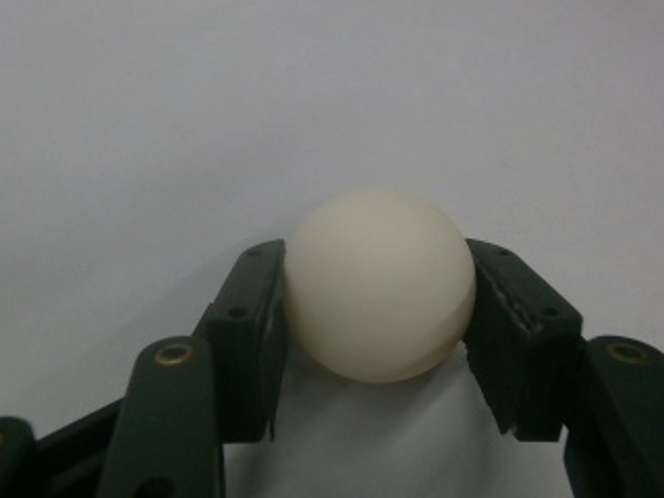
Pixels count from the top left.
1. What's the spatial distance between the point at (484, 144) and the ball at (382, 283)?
Around 10.1 cm
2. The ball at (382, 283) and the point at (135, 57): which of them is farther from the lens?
The point at (135, 57)
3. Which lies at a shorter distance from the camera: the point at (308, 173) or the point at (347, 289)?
The point at (347, 289)
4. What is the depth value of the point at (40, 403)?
Around 9.4 cm
